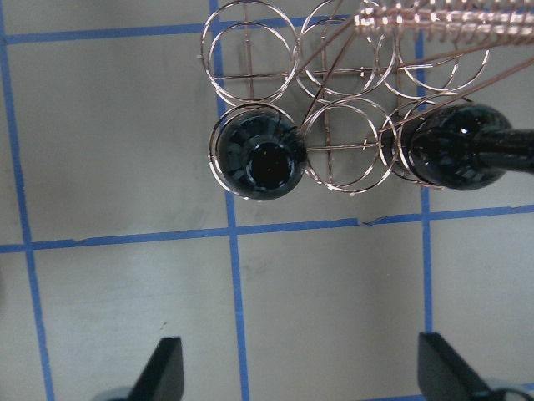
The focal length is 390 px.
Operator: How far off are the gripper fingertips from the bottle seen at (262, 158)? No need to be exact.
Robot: The straight-line distance between the gripper tips and the bottle seen at (262, 158) is 9 centimeters.
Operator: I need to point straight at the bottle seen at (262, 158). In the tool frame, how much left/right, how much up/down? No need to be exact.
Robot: The in-plane displacement from the gripper axis to the bottle seen at (262, 158) amounts to 2 centimeters left and 8 centimeters up.
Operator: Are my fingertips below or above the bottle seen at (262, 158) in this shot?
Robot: In the shot, the fingertips are below the bottle seen at (262, 158).
